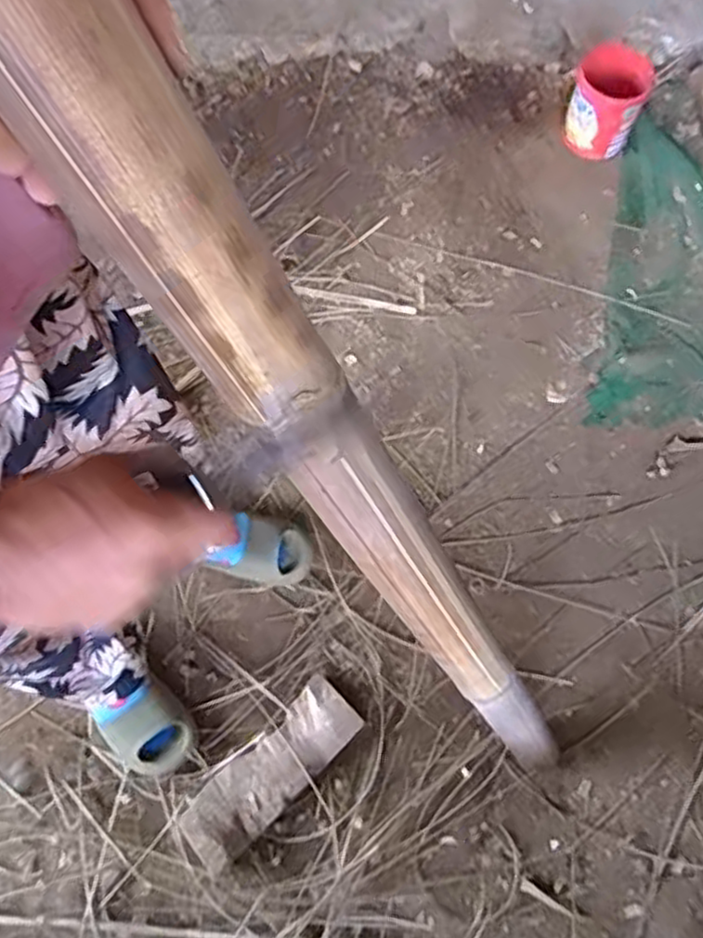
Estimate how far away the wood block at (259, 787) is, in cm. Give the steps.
Edge pixels: (341, 693), (189, 849)
Real size ≈ 32.4 cm
Size in pixels = √((341 − 189)² + (849 − 693)²) = 218 px
Focal length ≈ 720 px
Distance = focal length × real size / size in pixels = 720 × 32.4 / 218 = 107.0 cm
